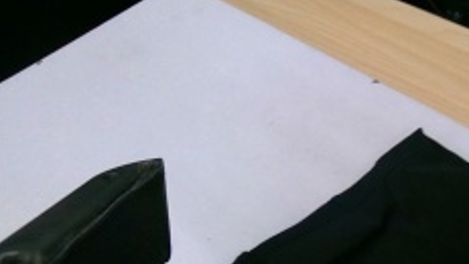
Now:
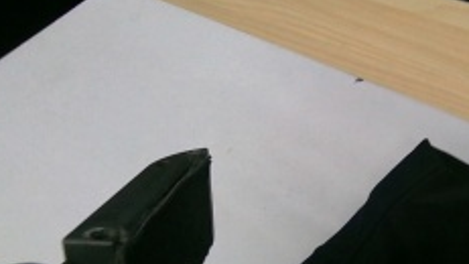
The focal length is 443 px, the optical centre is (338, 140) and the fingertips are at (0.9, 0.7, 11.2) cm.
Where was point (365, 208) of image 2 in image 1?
[371, 172]
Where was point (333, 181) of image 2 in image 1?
[349, 153]
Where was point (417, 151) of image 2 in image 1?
[412, 136]
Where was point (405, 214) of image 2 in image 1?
[399, 178]
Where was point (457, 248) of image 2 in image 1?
[433, 205]
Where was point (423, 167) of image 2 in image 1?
[415, 147]
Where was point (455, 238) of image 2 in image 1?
[433, 198]
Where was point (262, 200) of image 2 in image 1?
[295, 161]
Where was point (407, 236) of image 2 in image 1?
[398, 193]
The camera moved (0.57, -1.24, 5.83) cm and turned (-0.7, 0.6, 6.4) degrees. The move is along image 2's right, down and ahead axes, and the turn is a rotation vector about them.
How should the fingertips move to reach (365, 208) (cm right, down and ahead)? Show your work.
In image 1: (371, 172)
Lens distortion: small
Corrected for the turn = (371, 172) rotated by (0.7, -0.6, -6.4) degrees = (369, 163)
Parallax in y = 163 - 208 = -45 px
Pixels from centre = 163 - 140 = 23 px
Depth = (focal length * move down - pixels from centre * move ahead) / parallax = (443 * (-1.24) - 23 * 5.83) / (-45) = (-549.32 - 134.09) / (-45) = -683.41 / (-45) = 15.2 cm
Right of the camera = (x - centre x) * depth / focal length = (365 - 338) * 15.2 / 443 = 0.9 cm
Down from the camera = (y - centre y) * depth / focal length = (208 - 140) * 15.2 / 443 = 2.3 cm
From the fingertips = (right, down, depth) - fingertips = (0.9, 2.3, 15.2) - (0.9, 0.7, 11.2) = (0.0, 1.6, 4.0) cm
Would the fingertips close on that exact spot? no
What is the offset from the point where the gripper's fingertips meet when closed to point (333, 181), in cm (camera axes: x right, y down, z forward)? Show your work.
In image 1: (349, 153)
Lens distortion: small
Corrected for the turn = (349, 153) rotated by (0.7, -0.6, -6.4) degrees = (345, 147)
Parallax in y = 147 - 181 = -34 px
Pixels from centre = 147 - 140 = 7 px
Depth = (focal length * move down - pixels from centre * move ahead) / parallax = (443 * (-1.24) - 7 * 5.83) / (-34) = (-549.32 - 40.81) / (-34) = -590.13 / (-34) = 17.4 cm
Right of the camera = (x - centre x) * depth / focal length = (333 - 338) * 17.4 / 443 = -0.2 cm
Down from the camera = (y - centre y) * depth / focal length = (181 - 140) * 17.4 / 443 = 1.6 cm
From the fingertips = (right, down, depth) - fingertips = (-0.2, 1.6, 17.4) - (0.9, 0.7, 11.2) = (-1.1, 0.9, 6.2) cm
Would the fingertips close on that exact spot? no
